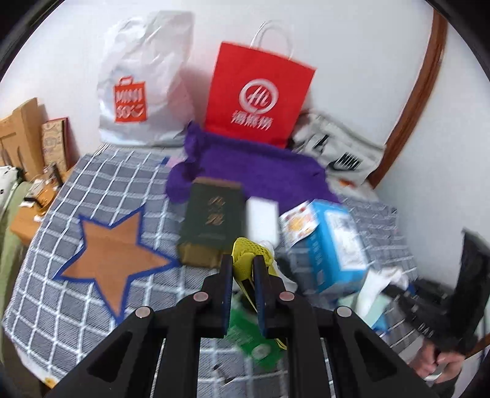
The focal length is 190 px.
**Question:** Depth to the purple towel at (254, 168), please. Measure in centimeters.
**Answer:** Close to 43.9 cm.

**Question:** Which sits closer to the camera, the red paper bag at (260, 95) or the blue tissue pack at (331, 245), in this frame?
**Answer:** It looks like the blue tissue pack is nearer.

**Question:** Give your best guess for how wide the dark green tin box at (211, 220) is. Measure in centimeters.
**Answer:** Around 7.7 cm, I'd say.

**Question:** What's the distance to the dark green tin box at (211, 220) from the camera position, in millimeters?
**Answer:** I'd estimate 237 mm.

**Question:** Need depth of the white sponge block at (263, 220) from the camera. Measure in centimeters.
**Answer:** It's about 29.7 cm away.

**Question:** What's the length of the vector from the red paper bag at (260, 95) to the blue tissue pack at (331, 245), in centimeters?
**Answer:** Estimated: 35.4 cm.

